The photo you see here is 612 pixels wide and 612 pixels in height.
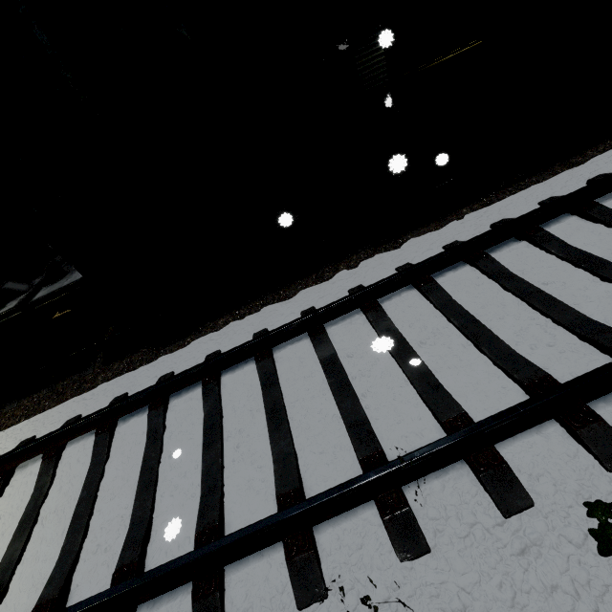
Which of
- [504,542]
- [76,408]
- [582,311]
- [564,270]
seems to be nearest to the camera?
[504,542]

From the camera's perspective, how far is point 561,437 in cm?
228

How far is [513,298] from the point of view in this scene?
133 inches

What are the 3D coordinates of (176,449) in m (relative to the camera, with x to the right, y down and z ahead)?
(-1.46, 1.62, 3.46)

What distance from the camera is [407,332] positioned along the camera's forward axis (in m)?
3.57

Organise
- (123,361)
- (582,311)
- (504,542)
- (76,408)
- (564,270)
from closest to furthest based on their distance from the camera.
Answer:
(504,542) < (582,311) < (564,270) < (76,408) < (123,361)

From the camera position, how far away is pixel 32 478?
153 inches

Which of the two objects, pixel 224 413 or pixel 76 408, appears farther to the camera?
pixel 76 408

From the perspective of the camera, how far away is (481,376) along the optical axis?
2.87 meters

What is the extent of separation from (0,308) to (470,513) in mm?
6847

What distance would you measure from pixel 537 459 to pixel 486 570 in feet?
2.75

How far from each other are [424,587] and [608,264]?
355cm

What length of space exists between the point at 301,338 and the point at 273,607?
2576mm

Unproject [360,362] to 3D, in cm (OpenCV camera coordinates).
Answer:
(62, 64, 347)

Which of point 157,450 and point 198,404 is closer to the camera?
point 157,450

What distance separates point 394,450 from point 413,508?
0.44 meters

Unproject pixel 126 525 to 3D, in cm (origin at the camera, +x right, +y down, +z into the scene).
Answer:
(-176, 216, 301)

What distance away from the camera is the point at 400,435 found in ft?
8.90

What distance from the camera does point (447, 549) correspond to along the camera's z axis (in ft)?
6.75

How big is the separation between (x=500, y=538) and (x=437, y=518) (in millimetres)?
382

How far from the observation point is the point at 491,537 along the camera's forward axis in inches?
80.2

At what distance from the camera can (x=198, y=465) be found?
3236mm

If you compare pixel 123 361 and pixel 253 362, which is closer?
pixel 253 362
